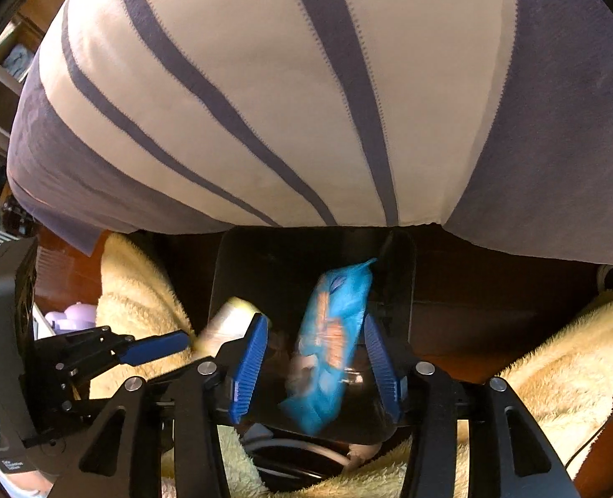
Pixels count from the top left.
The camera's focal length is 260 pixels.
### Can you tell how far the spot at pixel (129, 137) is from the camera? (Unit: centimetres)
I'd say 10.1 centimetres.

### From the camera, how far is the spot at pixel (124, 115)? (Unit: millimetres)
About 85 millimetres from the camera.

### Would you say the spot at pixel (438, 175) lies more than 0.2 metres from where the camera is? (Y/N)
N

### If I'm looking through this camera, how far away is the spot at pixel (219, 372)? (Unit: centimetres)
I'd estimate 7.4 centimetres.

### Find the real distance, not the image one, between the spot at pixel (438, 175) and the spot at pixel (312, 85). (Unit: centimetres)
About 7.3 centimetres apart.

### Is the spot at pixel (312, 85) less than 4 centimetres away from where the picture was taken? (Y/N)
N

